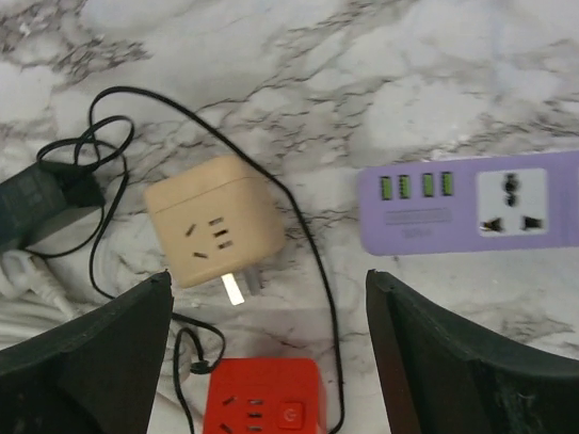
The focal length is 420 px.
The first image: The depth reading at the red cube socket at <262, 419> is twenty-one centimetres.
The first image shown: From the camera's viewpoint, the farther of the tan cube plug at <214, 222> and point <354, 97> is point <354, 97>.
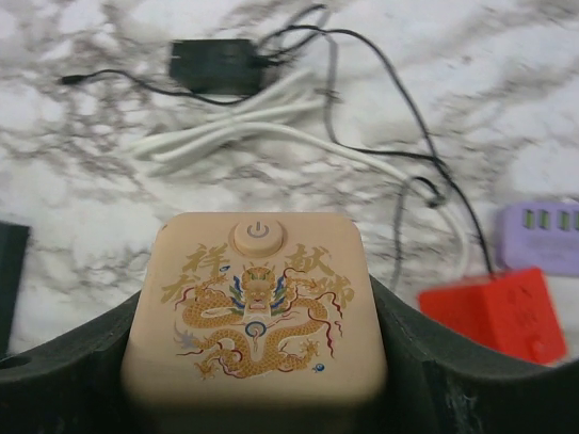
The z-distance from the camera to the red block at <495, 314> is twenty-four centimetres.
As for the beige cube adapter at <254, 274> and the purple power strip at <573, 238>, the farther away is the purple power strip.
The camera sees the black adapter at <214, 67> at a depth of thirty-four centimetres.
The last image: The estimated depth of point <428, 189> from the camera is thirty-four centimetres.
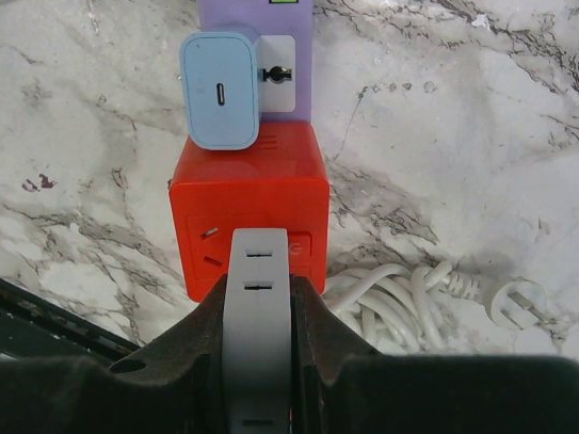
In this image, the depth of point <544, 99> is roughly twenty-three centimetres.
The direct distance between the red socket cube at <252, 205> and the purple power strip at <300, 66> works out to eight centimetres.
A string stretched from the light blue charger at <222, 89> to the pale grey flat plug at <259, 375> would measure ten centimetres.
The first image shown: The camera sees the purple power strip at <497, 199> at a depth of twenty-two centimetres.
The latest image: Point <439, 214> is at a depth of twenty-six centimetres.
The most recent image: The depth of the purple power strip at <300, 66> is nineteen centimetres.
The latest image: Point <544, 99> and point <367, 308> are fifteen centimetres apart.
